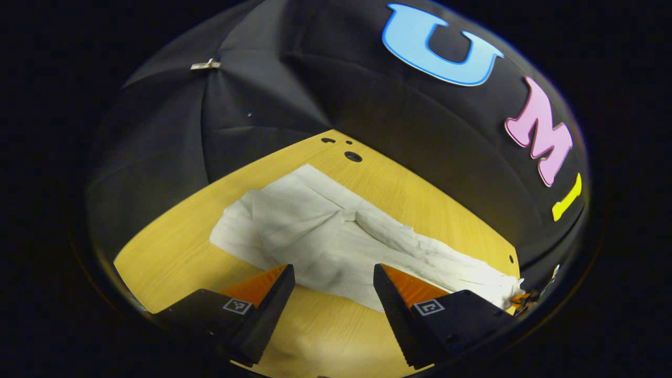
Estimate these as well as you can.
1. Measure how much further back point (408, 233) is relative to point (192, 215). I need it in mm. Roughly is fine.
Depth difference is 109 mm.
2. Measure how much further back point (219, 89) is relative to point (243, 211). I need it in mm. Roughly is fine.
Depth difference is 130 mm.
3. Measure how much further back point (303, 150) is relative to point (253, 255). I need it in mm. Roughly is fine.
Depth difference is 237 mm.
